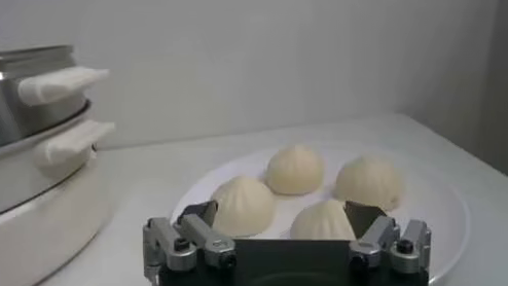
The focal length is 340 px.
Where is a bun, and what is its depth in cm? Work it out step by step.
Location: (295, 169)
Opposite edges: (266, 167), (323, 173)
Size in the image = √((323 - 266)² + (173 - 167)²) = 57 px
Physical size ≈ 7.5 cm
Depth = focal length · physical size / size in the image = 340 · 7.5 / 57 = 44.7 cm
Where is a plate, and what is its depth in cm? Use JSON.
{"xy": [446, 215], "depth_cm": 35.7}
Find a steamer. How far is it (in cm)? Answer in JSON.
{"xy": [4, 144], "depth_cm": 29.5}
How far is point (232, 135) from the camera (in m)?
0.72
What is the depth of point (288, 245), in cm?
16.0
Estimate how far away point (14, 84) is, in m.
0.30
